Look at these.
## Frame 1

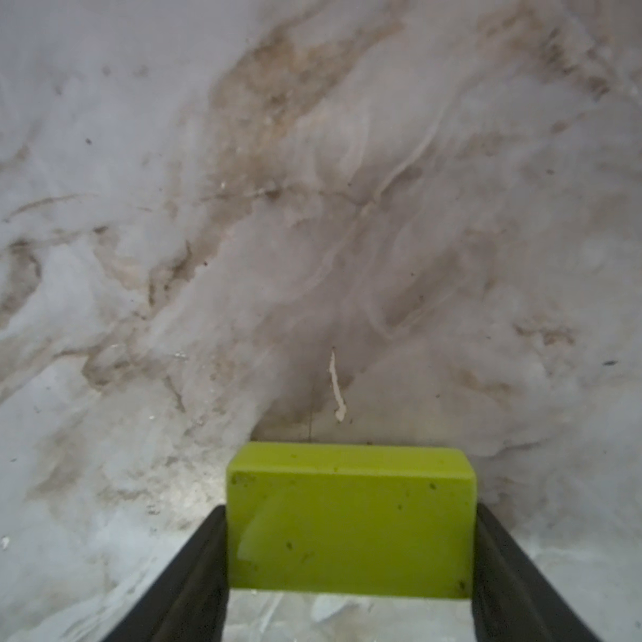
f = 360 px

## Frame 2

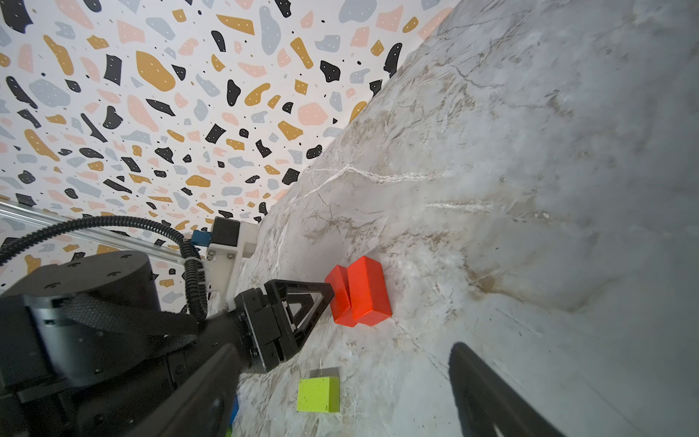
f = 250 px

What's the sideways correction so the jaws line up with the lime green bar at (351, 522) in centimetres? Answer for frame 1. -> 0.1 cm to the right
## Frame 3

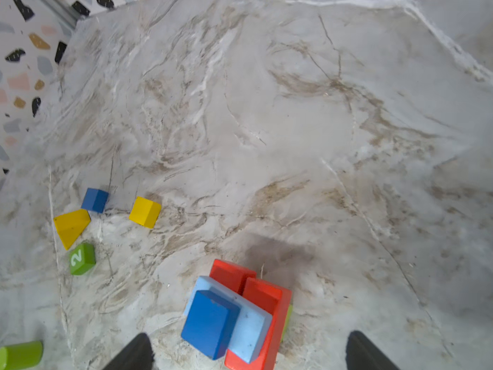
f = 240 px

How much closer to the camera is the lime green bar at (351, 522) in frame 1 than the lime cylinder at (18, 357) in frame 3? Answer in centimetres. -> 21.0 cm
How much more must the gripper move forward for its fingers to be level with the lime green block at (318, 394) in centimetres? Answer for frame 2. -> 9.6 cm
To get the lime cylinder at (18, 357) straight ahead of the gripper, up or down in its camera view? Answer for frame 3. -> Down
